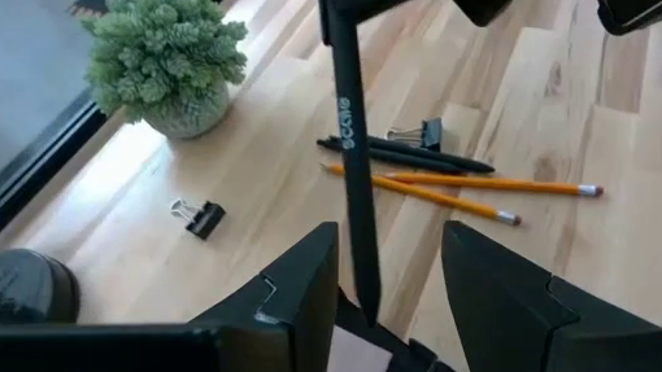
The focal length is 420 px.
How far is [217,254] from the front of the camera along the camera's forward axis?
381mm

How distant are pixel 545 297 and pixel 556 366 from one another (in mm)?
12

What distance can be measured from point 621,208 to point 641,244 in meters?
0.034

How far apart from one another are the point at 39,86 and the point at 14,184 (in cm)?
196.3

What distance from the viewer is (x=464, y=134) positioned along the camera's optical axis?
1.326 ft

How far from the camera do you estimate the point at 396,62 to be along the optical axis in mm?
474

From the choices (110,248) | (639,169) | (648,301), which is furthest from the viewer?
(110,248)

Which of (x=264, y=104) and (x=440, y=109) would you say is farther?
(x=264, y=104)

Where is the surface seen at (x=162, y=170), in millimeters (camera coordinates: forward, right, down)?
(447, -173, -17)

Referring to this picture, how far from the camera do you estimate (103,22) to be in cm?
37.3

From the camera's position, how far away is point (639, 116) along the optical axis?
379 millimetres

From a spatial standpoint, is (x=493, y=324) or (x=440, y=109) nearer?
(x=493, y=324)

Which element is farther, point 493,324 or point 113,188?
point 113,188

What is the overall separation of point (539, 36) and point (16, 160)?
2.039m

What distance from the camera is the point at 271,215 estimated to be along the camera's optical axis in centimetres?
39.3

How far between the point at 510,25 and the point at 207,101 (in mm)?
354

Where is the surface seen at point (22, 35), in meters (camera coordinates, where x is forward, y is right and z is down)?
(2.299, -1.634, -0.802)

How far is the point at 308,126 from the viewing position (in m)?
0.445

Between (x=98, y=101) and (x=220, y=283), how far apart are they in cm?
19.3

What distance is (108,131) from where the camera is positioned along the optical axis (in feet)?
1.623

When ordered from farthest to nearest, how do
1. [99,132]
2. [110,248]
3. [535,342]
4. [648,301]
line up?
[99,132], [110,248], [648,301], [535,342]

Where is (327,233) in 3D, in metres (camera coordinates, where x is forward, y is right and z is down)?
(0.097, -0.001, 0.011)

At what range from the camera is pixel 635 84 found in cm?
39.9
